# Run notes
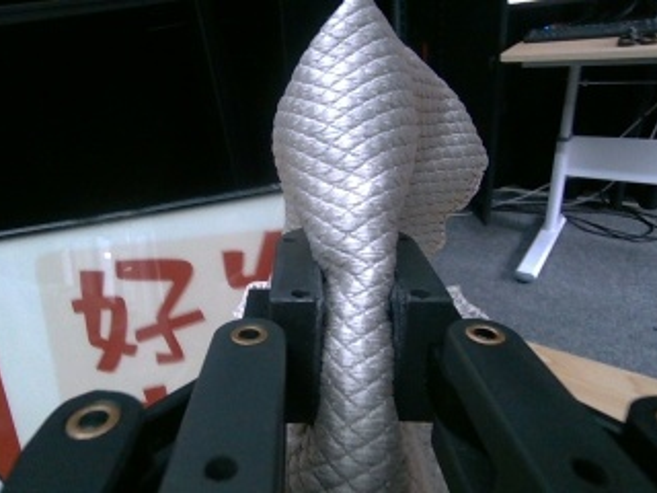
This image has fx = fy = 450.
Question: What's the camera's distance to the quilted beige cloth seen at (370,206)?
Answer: 3.5 in

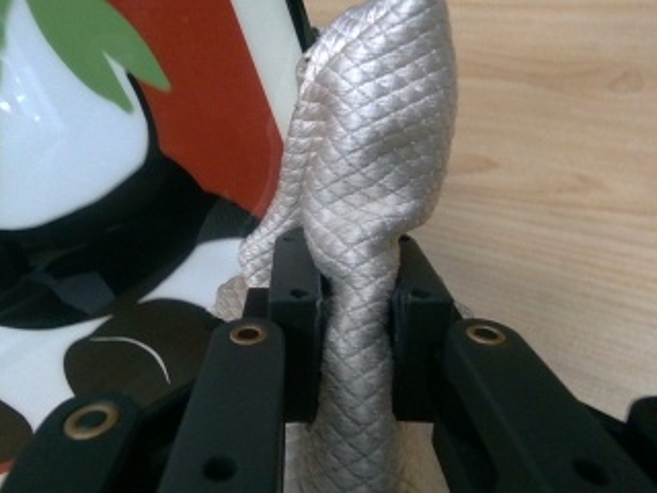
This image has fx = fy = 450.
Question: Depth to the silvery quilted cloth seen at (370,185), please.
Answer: 3.2 in

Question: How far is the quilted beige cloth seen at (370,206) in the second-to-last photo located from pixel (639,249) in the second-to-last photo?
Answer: 74.4 in

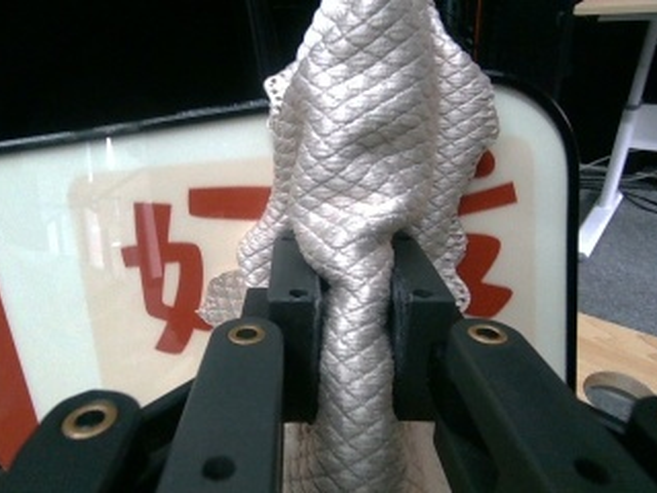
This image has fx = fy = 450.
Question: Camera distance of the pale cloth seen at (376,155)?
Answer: 3.2 in

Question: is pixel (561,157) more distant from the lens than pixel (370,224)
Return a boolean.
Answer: True

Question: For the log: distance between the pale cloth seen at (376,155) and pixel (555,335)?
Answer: 3.1 in

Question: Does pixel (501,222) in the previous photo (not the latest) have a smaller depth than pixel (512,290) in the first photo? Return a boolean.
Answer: True

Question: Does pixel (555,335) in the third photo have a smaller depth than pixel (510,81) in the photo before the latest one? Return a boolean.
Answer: True

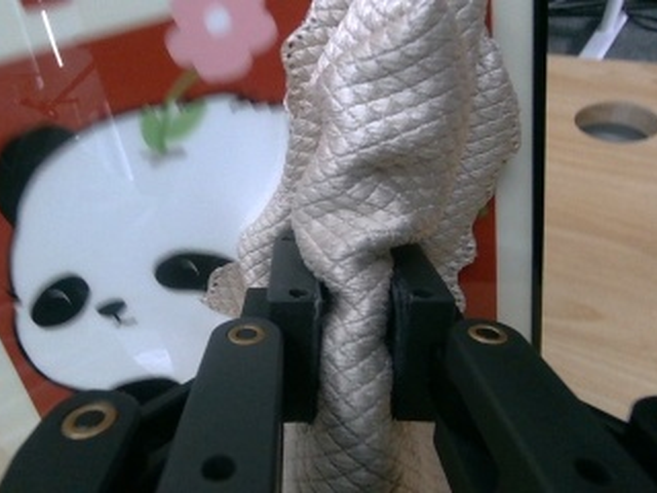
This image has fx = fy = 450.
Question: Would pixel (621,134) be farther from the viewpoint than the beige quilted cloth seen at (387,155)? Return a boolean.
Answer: True

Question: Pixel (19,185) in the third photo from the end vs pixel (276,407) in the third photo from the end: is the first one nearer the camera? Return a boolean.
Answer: False

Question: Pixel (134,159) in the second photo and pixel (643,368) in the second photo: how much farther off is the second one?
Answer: 1.6 in

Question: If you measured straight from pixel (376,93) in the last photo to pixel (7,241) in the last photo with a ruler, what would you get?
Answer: 3.6 in

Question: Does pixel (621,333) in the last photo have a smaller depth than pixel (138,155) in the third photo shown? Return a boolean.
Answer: False

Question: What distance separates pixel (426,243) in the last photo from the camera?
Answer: 3.8 in

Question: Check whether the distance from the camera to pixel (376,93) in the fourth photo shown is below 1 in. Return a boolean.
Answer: False

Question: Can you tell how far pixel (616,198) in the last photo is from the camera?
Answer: 10.5 in

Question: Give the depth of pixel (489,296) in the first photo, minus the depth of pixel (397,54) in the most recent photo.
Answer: 56.4 in

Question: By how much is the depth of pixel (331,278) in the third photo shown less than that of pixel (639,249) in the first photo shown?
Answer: 61.3 in

